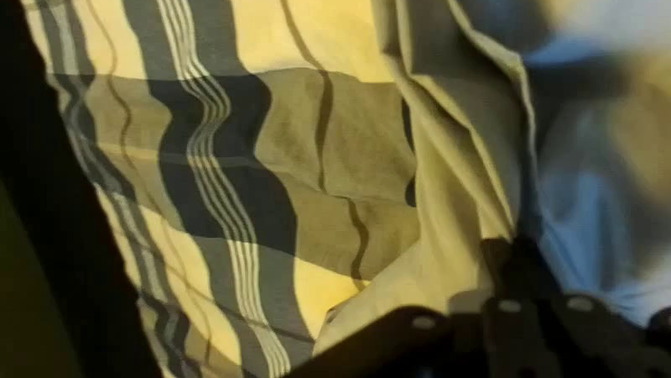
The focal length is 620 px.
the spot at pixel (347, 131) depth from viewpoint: 35.3 cm
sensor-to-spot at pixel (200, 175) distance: 52.8 cm
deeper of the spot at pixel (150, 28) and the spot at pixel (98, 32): the spot at pixel (98, 32)
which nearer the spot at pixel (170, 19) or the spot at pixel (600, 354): the spot at pixel (600, 354)
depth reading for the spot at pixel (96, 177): 80.8 cm
